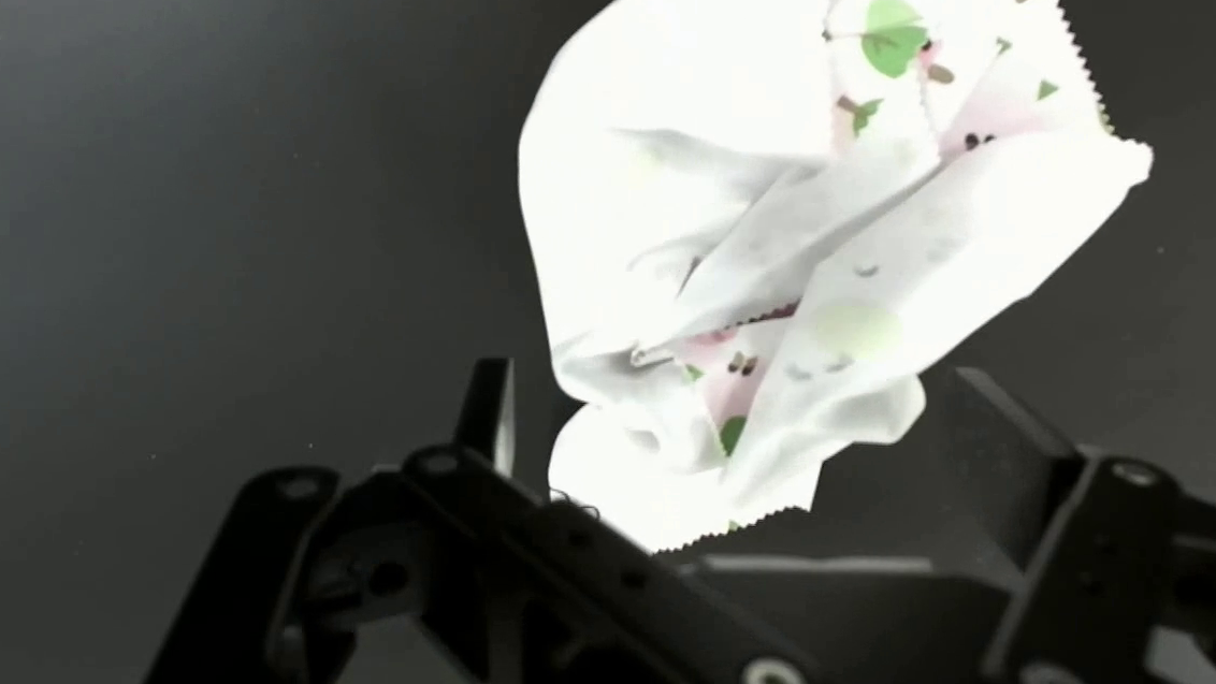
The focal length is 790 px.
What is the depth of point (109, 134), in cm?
21.6
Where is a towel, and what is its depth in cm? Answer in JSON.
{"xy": [827, 161], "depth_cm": 19.8}
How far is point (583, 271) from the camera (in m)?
0.223
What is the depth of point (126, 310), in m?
0.247
